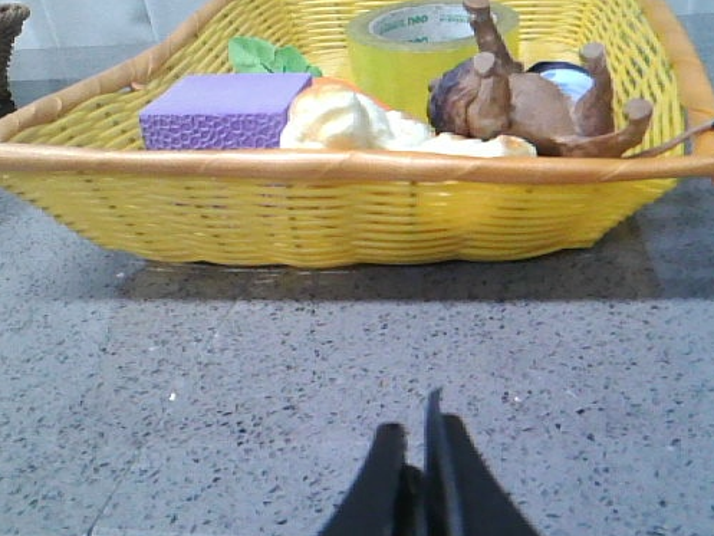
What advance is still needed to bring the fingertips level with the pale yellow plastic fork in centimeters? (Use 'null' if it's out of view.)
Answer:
null
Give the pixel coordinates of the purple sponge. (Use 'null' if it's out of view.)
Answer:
<220, 108>
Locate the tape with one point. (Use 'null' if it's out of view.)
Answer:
<417, 48>
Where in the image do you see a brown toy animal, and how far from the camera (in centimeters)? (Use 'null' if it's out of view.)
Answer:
<526, 96>, 28.0 cm
